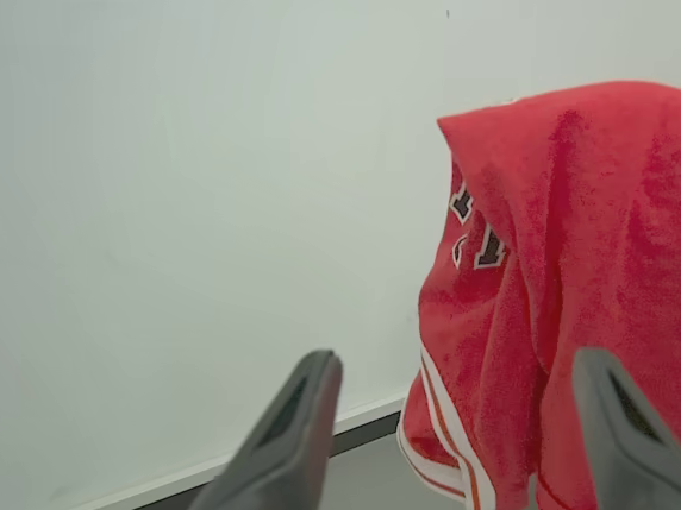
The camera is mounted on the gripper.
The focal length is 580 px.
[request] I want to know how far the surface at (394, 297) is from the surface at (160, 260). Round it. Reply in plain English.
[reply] A string stretched from the surface at (394, 297) to the surface at (160, 260) would measure 0.31m.
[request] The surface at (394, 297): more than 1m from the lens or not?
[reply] No
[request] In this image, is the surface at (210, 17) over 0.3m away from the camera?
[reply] Yes
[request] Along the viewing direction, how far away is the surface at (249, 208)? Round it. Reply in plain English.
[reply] The distance between the lens and the surface at (249, 208) is 0.70m.
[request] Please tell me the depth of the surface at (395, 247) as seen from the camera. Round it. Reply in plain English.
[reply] The z-distance from the camera to the surface at (395, 247) is 0.79m.
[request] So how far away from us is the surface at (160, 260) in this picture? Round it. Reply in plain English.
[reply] Relative to the camera, the surface at (160, 260) sits at a depth of 0.68m.
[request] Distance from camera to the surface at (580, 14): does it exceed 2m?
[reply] No
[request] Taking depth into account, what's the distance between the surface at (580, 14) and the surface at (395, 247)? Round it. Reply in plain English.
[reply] distance from the surface at (580, 14) to the surface at (395, 247) is roughly 0.40m
